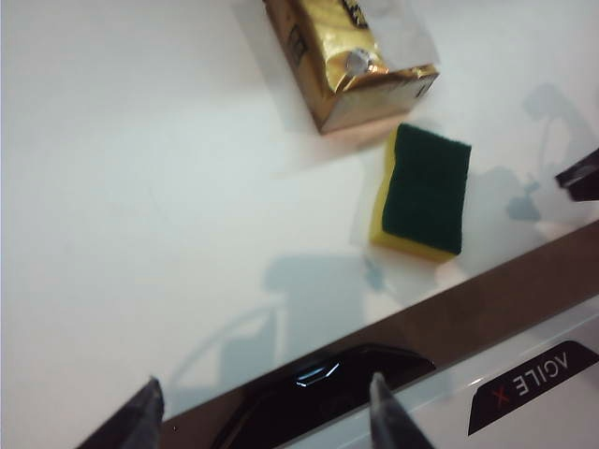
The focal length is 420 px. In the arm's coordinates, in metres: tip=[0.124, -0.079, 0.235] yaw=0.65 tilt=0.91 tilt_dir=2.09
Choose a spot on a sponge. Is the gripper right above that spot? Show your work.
Sponge: at (418, 206)
Going straight down, the gripper lands at: (235, 399)
Gap right in the image ≈ 0.134 m
Gap up in the image ≈ 0.150 m
Image right, in the arm's axes = (cos(yaw), sin(yaw)) = (cos(0.65), sin(0.65)) = (0.796, 0.605)
Image up, in the arm's axes = (-sin(yaw), cos(yaw)) = (-0.605, 0.796)
Move = gap right × image right + gap up × image up = 0.134 × (0.796, 0.605) + 0.150 × (-0.605, 0.796) = (0.016, 0.200) m
New position = tip + move = (0.124, -0.079) + (0.016, 0.200) = (0.140, 0.121) m
Length of the move = √(0.016² + 0.200²) = 0.201 m
Lined up (within 0.02 m)? 0.201 ≥ 0.02, so no
